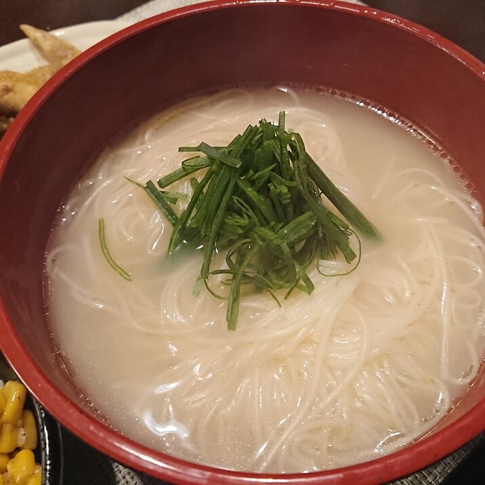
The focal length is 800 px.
Query: How much farther into the scene does the fried food piece at pixel (51, 46) lie than the shredded chive garnish at pixel (260, 213) (cm)? Answer in JSON.
Result: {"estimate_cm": 7.5}
Query: Is the point at (448, 57) nearer to the point the photo was taken from than the point at (2, 91)? Answer in JSON.
Result: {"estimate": true}
Query: Is the point at (374, 307) out past 32 centimeters from the camera? Answer in JSON.
Result: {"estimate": false}
Query: I want to know how far the shredded chive garnish at pixel (260, 213) is from the fried food piece at pixel (51, 46). Measure in cm. Answer in JSON.
Result: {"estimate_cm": 12.6}
Query: Along the viewing direction, how far away is the point at (434, 227) (cm)? Answer in JSON.
Result: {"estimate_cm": 24.9}
